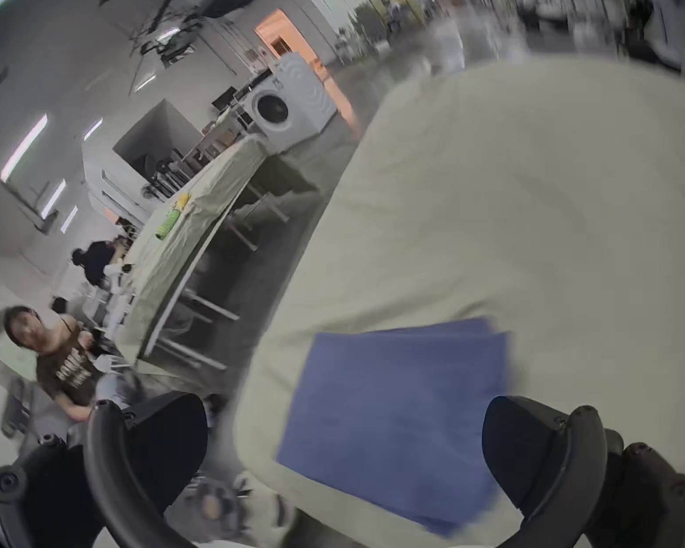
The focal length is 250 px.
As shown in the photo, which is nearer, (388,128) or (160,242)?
(388,128)

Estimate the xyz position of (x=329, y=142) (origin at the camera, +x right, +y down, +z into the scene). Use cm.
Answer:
(-11.2, -113.9, 197.3)

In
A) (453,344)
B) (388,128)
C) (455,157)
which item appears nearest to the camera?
(453,344)

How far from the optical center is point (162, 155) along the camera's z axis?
528.6 cm

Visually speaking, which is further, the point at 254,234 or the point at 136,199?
the point at 136,199

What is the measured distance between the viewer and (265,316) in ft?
3.904

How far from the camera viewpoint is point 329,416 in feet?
0.707

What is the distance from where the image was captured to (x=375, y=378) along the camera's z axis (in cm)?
21.7

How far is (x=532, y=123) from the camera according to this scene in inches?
12.41

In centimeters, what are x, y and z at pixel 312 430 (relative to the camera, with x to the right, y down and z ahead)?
(-3.0, 15.3, 21.2)

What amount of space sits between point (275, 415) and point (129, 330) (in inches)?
30.22

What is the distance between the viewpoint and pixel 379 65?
322.7cm

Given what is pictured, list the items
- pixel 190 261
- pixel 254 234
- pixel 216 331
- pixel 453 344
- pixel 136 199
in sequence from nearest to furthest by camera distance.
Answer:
pixel 453 344 → pixel 190 261 → pixel 216 331 → pixel 254 234 → pixel 136 199

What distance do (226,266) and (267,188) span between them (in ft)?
2.118

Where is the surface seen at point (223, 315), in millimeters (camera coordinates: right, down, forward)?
(-719, 251, 1389)

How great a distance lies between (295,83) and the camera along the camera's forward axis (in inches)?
73.08

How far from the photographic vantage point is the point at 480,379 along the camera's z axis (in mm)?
171

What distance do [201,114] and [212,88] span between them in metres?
0.916

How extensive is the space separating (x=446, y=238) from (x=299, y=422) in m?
0.276

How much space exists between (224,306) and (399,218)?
1373 mm

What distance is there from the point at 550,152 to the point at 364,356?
40.7cm

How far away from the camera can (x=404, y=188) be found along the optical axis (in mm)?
397

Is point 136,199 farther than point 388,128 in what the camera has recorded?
Yes
